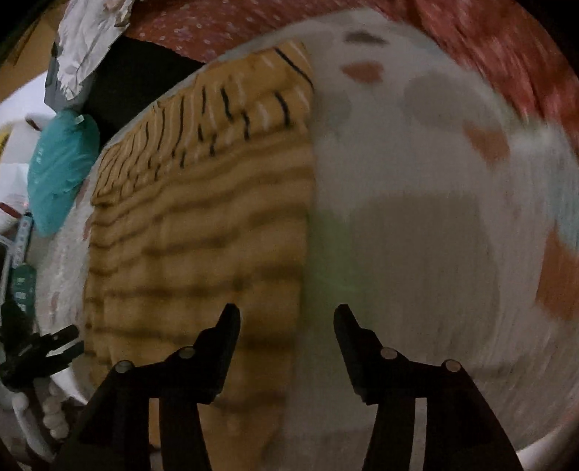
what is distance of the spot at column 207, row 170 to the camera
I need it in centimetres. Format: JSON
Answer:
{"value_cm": 20.5}
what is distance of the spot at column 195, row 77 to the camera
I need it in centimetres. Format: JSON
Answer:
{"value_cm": 37.3}
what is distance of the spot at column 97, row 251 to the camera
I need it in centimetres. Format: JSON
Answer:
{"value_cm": 23.4}
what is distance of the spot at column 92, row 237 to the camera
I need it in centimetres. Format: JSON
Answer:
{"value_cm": 24.5}
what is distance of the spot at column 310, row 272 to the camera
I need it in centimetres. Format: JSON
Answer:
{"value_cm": 15.5}
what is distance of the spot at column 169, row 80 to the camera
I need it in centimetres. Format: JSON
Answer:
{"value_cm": 40.6}
